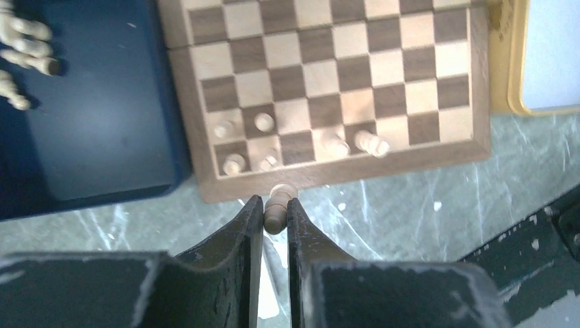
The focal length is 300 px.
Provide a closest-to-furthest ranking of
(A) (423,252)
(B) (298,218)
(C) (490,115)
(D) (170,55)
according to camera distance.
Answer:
(B) (298,218), (D) (170,55), (C) (490,115), (A) (423,252)

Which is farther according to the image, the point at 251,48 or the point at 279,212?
the point at 251,48

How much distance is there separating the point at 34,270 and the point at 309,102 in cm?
25.2

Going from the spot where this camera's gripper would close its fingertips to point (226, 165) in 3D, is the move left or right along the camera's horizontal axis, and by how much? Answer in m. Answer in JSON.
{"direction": "left", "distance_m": 0.052}

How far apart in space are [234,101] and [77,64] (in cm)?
15.6

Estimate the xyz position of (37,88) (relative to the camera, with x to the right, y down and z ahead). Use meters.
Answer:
(-0.241, -0.074, 0.279)

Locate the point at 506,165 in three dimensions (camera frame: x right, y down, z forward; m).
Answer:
(0.237, -0.001, 0.319)

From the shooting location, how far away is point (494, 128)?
0.310 m

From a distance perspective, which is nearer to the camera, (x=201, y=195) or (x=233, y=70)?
(x=233, y=70)

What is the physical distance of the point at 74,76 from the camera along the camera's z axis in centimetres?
27.8

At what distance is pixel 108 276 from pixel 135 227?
0.317 m

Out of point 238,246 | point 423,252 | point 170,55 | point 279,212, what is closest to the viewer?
point 238,246

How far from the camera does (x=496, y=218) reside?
0.330 metres

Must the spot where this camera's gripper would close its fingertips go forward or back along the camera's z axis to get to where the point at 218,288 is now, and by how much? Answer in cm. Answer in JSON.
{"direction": "back", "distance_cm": 10.3}

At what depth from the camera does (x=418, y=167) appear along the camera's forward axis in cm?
28.9

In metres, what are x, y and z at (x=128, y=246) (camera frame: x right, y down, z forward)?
(-0.172, 0.086, 0.315)

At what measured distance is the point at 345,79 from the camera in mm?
268

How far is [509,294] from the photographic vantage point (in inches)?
13.59

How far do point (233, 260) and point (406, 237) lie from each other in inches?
11.89

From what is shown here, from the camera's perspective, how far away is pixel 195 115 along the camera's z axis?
26.8 centimetres

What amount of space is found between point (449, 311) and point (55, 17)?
36.4 centimetres

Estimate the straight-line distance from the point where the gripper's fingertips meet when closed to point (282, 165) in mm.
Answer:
133

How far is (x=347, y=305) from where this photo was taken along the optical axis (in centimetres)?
3.1

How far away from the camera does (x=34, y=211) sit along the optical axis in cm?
26.7

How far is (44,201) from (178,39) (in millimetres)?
214

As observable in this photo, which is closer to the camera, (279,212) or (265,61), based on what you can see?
(279,212)

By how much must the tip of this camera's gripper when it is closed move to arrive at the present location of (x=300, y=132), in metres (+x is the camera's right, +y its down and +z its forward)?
(0.017, -0.049, 0.127)
